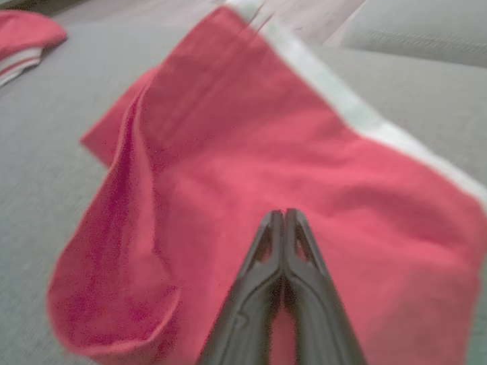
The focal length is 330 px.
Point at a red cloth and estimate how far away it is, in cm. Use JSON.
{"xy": [279, 140], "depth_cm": 14.3}
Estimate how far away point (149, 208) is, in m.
0.124
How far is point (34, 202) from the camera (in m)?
0.218
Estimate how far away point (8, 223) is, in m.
0.209
